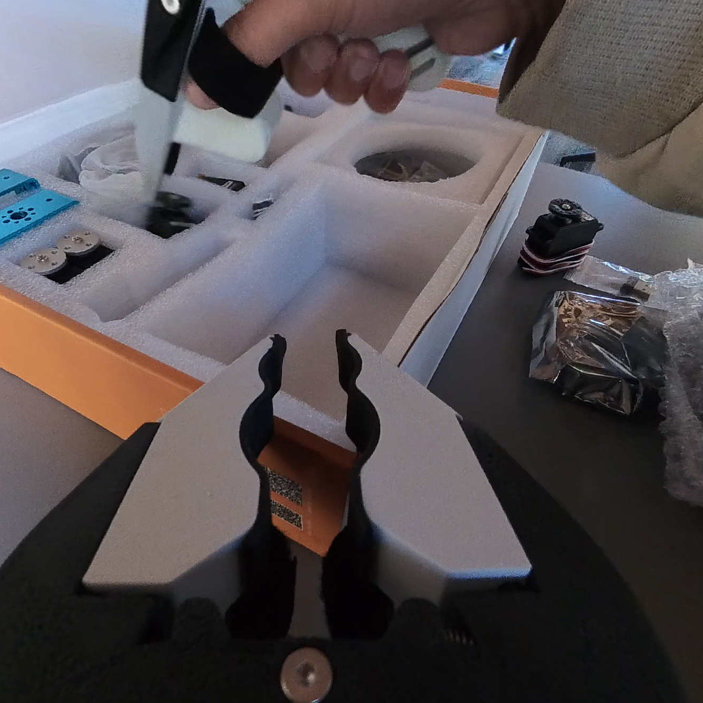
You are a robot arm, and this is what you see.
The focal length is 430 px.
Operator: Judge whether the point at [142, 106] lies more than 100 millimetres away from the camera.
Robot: Yes.
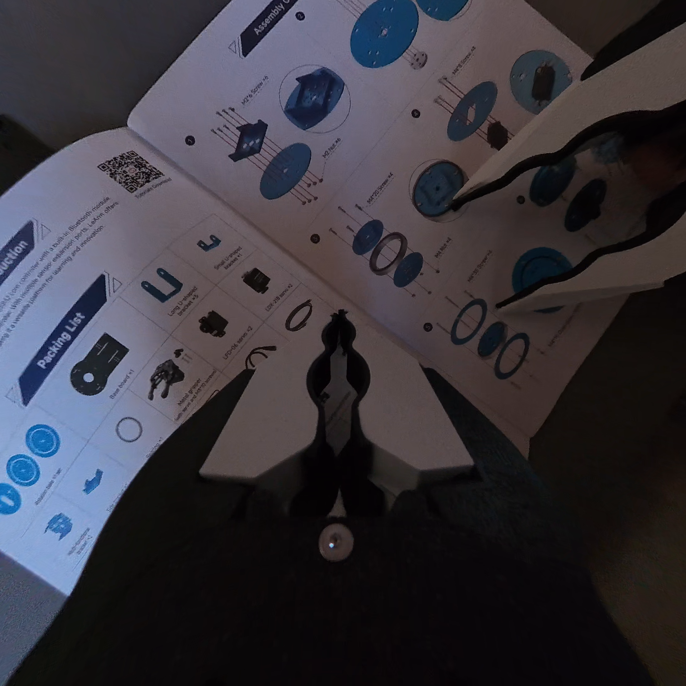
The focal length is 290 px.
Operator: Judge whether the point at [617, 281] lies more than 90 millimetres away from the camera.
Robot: Yes.
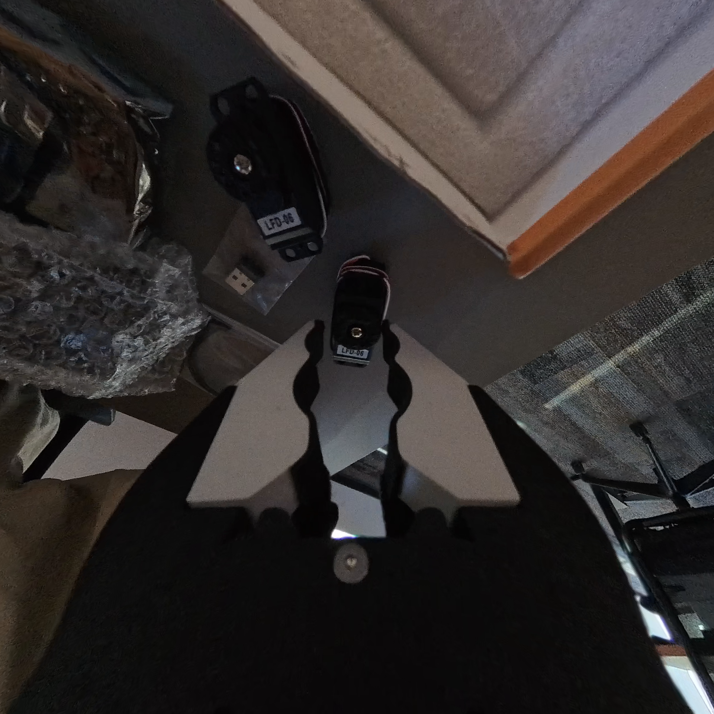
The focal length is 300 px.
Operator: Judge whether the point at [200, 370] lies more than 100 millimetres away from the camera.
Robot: Yes.
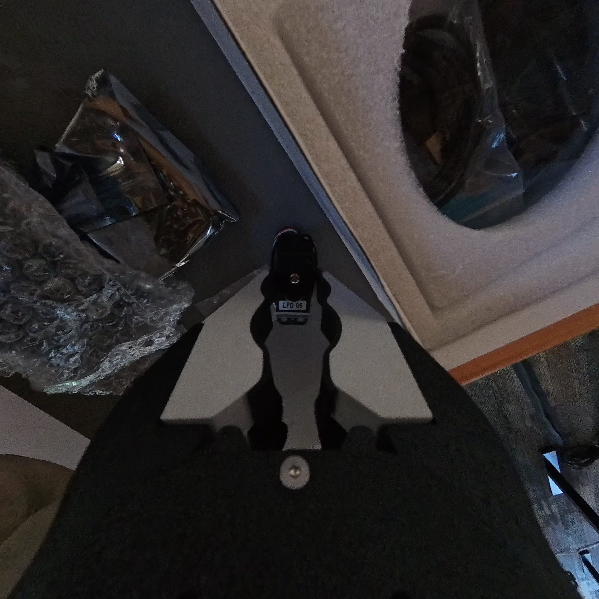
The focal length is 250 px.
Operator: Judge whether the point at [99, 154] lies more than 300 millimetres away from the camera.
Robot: No.
